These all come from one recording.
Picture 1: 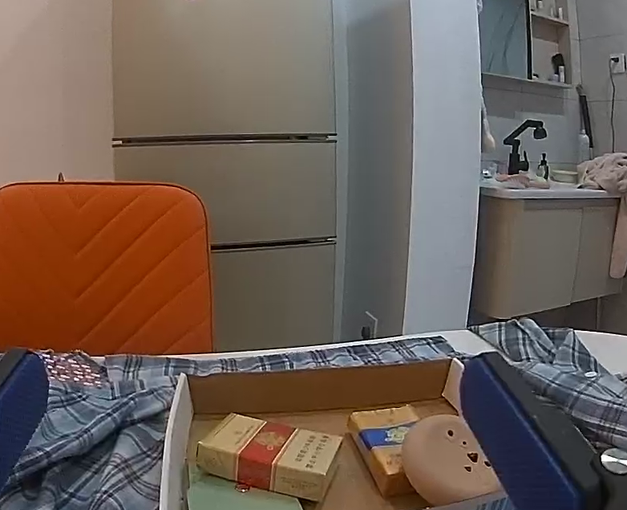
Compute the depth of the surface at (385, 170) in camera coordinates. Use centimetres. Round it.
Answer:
The distance between the lens and the surface at (385, 170) is 147 centimetres.
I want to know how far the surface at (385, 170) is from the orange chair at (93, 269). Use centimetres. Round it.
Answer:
A string stretched from the surface at (385, 170) to the orange chair at (93, 269) would measure 105 centimetres.
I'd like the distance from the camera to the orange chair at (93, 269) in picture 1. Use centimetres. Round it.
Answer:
The depth at the orange chair at (93, 269) in picture 1 is 58 centimetres.
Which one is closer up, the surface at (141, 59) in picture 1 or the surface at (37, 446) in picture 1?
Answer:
Between the surface at (141, 59) in picture 1 and the surface at (37, 446) in picture 1, the one closer to the camera is the surface at (37, 446) in picture 1.
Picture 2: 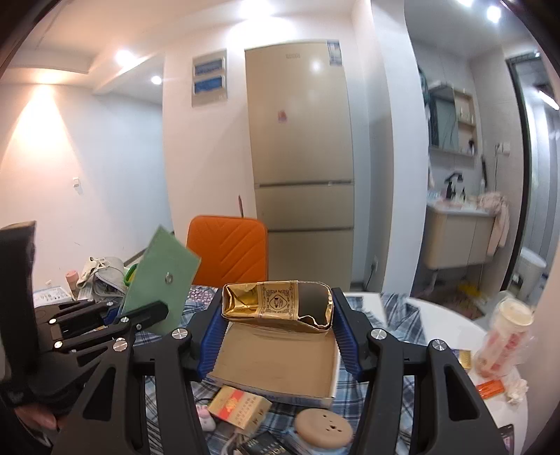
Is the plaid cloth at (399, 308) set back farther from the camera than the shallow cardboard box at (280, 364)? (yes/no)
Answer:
Yes.
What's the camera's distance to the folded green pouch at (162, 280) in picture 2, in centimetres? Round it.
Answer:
Judging by eye, the folded green pouch at (162, 280) in picture 2 is 18 centimetres from the camera.
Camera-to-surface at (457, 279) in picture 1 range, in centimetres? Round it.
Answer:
From the lens, the surface at (457, 279) in picture 1 is about 144 centimetres away.
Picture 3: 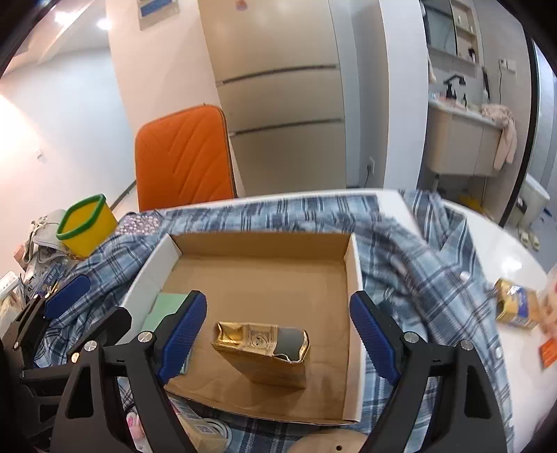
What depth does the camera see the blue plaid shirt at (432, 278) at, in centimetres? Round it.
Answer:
The depth at the blue plaid shirt at (432, 278) is 17 centimetres.
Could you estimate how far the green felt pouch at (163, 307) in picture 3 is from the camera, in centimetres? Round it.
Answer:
The green felt pouch at (163, 307) in picture 3 lies at roughly 22 centimetres from the camera.
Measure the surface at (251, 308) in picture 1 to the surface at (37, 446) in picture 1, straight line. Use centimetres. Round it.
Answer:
The surface at (37, 446) in picture 1 lies at a distance from the surface at (251, 308) in picture 1 of about 89 centimetres.
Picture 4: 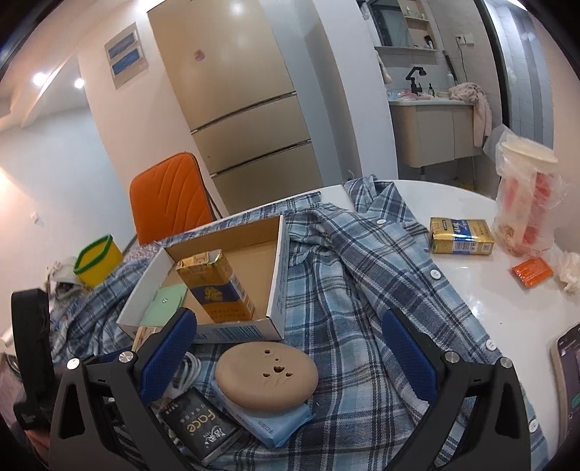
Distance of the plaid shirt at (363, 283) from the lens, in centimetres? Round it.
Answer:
The camera's distance to the plaid shirt at (363, 283) comes out to 21 centimetres.
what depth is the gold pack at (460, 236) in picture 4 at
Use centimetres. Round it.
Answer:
In camera coordinates, the gold pack at (460, 236) in picture 4 has a depth of 21 centimetres.
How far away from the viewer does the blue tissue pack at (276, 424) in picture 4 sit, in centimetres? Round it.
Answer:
In camera coordinates, the blue tissue pack at (276, 424) in picture 4 has a depth of 12 centimetres.
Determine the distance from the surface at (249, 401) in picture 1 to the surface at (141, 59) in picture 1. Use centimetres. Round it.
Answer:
distance from the surface at (249, 401) in picture 1 to the surface at (141, 59) in picture 1 is roughly 85 centimetres
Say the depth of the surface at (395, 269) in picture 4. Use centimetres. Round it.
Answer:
The estimated depth of the surface at (395, 269) in picture 4 from the camera is 19 centimetres.
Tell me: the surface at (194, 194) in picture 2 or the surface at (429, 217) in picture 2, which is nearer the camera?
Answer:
Looking at the surface at (194, 194) in picture 2 and the surface at (429, 217) in picture 2, what sits nearer the lens is the surface at (429, 217) in picture 2.
